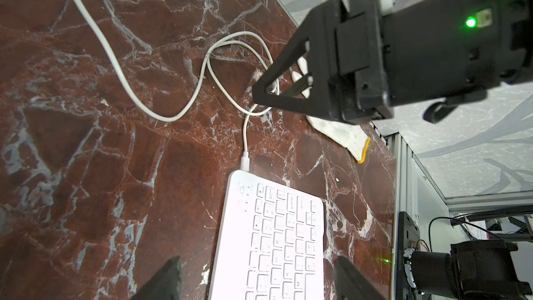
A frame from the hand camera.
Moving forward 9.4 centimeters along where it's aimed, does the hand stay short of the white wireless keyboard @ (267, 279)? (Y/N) N.
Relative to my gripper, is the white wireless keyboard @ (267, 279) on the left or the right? From what I can see, right.
